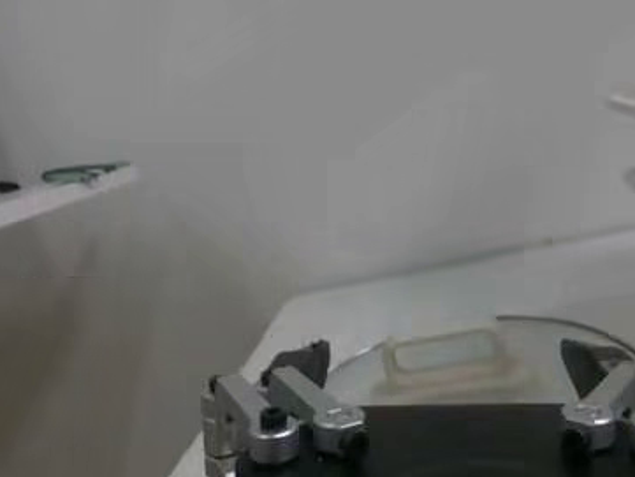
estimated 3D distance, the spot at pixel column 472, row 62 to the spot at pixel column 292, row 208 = 29.1cm
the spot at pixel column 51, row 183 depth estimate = 59.6cm
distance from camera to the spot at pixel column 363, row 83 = 69.7cm
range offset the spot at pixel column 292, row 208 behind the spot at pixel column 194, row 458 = 29.1cm
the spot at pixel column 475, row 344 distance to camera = 42.9cm
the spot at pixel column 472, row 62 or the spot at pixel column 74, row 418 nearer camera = The spot at pixel column 472, row 62
